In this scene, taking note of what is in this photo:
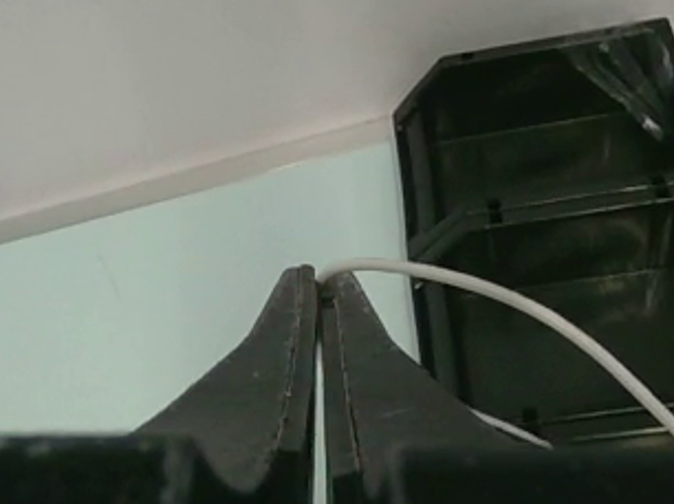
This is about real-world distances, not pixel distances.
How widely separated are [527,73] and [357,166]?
0.14 metres

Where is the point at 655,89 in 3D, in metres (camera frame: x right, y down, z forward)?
(0.184, -0.095, 0.494)

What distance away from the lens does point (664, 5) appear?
59.3cm

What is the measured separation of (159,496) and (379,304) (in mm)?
525

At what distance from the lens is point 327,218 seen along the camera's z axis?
1.958 ft

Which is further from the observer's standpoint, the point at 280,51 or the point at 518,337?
the point at 280,51

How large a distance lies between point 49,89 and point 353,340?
1.651 feet

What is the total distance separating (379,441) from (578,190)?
1.370ft

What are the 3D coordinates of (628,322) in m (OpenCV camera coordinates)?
(0.171, 0.041, 0.510)

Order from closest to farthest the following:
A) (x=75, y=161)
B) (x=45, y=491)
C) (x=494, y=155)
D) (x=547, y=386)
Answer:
1. (x=45, y=491)
2. (x=547, y=386)
3. (x=494, y=155)
4. (x=75, y=161)

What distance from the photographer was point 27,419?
1.868ft

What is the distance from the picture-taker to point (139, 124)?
0.60m

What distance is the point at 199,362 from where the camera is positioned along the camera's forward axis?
0.56 m

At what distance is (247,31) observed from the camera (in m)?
0.55

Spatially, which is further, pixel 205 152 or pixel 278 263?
pixel 205 152

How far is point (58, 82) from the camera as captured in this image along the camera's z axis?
1.826 ft

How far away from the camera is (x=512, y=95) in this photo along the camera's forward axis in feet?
1.80

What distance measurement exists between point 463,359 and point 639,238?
12.2 centimetres

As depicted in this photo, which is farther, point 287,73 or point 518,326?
point 287,73

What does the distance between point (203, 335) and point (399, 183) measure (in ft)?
0.55

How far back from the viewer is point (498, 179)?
1.833 ft

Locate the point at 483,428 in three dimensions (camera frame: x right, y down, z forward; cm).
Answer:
(1.4, 1.7, 8.3)

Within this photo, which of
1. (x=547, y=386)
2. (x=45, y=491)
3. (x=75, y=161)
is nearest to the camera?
(x=45, y=491)
